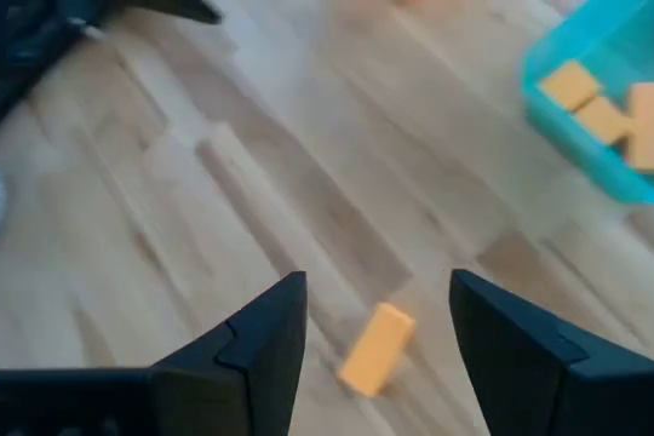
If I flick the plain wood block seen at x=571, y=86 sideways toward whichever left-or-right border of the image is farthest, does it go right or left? left
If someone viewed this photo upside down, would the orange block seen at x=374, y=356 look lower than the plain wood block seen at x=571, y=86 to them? no
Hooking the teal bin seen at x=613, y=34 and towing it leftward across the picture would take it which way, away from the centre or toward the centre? toward the centre
